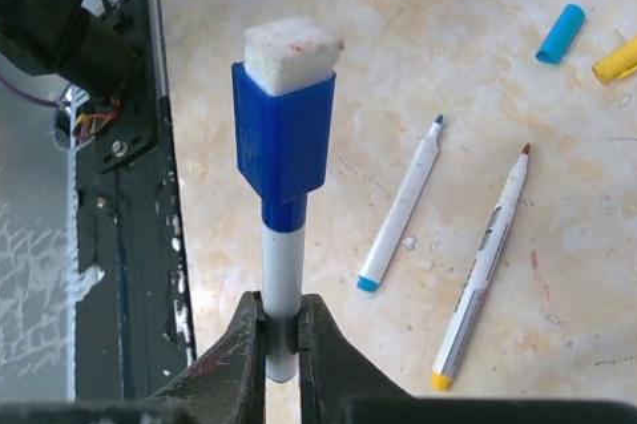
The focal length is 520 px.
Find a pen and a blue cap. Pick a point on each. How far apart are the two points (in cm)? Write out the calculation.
Pen: pixel (478, 283), depth ≈ 26.1 cm
Blue cap: pixel (572, 20), depth ≈ 27.6 cm
Gap across the image ≈ 15.0 cm
Depth gap = 27.6 - 26.1 = 1.5 cm
Distance = sqrt(gap across the image^2 + depth gap^2) = sqrt(15.0^2 + 1.5^2) = 15.1 cm
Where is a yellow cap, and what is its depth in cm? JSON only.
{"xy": [442, 383], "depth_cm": 25.8}
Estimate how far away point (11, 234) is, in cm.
52.2
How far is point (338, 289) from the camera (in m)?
0.313
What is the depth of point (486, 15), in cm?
31.4
